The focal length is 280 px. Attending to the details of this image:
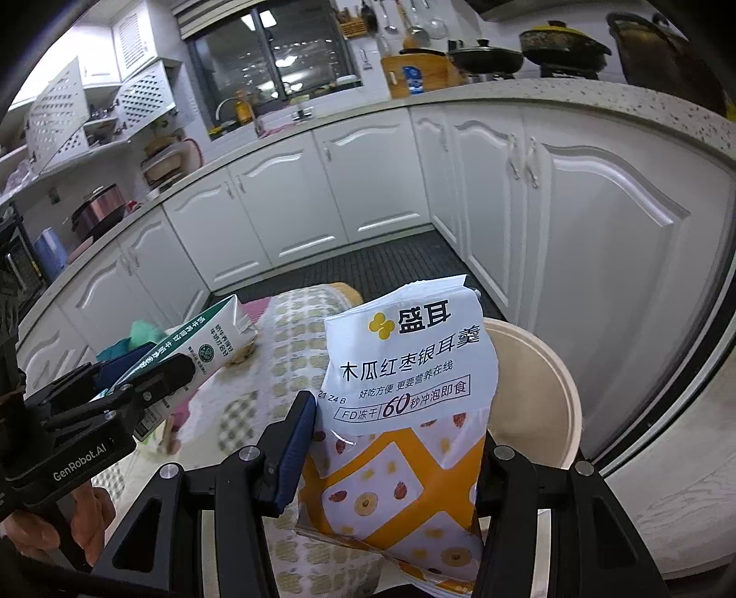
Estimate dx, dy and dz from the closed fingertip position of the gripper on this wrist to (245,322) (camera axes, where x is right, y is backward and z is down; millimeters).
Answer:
(-92, -64, -39)

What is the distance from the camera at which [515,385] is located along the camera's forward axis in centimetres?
36.6

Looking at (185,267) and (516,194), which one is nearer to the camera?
(516,194)

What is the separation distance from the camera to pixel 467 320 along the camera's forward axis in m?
0.10

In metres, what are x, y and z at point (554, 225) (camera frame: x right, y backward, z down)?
(0.364, -0.451, -0.201)

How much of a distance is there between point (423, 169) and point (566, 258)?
1.04 metres

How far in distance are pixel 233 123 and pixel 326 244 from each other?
1.12 metres

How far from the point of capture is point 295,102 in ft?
4.43

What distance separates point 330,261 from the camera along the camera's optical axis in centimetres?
152.2

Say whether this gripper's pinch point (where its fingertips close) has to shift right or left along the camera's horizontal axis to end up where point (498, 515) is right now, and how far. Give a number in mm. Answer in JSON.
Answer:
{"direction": "right", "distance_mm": 31}

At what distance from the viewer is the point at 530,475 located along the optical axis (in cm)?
6.3

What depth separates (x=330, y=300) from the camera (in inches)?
14.38

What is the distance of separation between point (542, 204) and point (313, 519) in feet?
2.02

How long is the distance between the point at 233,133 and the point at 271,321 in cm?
180.3

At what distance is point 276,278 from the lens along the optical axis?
1.55 m

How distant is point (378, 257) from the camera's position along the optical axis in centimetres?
142.2

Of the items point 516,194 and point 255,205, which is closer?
point 516,194

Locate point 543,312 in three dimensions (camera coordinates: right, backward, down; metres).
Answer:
(0.423, -0.605, -0.036)

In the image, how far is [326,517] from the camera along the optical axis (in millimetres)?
80

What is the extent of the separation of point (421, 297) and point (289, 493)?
93mm

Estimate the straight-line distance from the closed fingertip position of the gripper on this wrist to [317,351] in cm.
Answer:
17.4

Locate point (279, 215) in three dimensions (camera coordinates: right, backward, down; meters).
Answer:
(-0.472, -1.340, -0.573)

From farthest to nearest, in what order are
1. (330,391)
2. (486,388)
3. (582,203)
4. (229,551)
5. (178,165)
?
(178,165)
(582,203)
(330,391)
(486,388)
(229,551)

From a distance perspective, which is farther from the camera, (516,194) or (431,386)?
(516,194)

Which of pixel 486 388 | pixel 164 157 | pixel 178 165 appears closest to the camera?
pixel 486 388

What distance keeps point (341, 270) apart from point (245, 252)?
1.856 ft

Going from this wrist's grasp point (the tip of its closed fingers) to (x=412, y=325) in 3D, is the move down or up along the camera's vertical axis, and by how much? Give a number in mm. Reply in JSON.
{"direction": "up", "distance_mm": 37}
